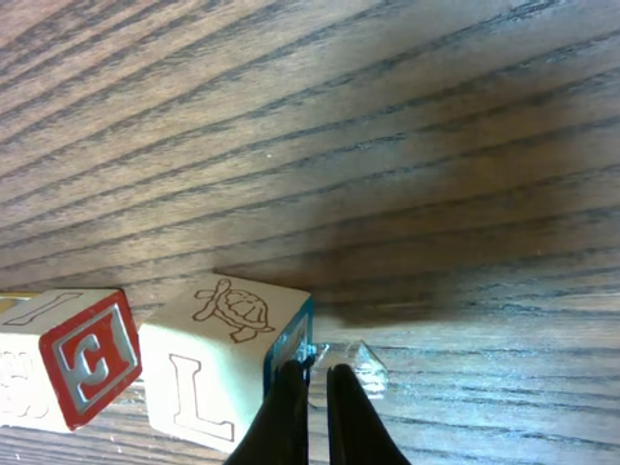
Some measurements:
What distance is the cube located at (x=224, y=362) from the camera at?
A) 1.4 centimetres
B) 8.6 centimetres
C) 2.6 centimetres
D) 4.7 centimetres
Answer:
B) 8.6 centimetres
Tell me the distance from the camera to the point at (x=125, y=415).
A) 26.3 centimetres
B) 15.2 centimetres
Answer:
B) 15.2 centimetres
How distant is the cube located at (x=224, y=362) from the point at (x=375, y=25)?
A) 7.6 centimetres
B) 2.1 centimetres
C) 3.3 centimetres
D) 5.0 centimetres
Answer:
A) 7.6 centimetres
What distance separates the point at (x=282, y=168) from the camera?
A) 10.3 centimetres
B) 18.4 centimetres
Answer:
A) 10.3 centimetres
